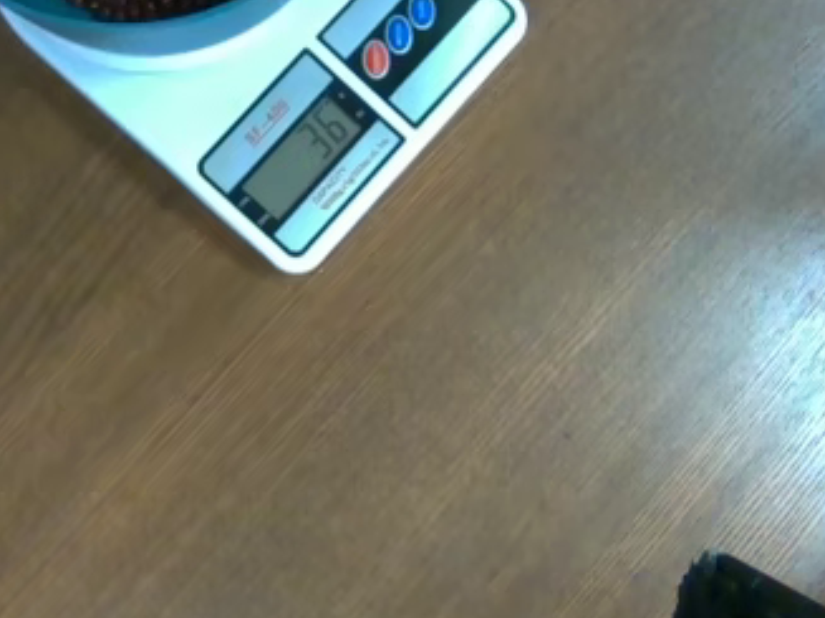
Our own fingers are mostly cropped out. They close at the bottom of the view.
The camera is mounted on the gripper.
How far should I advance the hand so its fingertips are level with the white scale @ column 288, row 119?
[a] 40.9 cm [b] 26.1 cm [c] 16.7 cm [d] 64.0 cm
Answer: [b] 26.1 cm
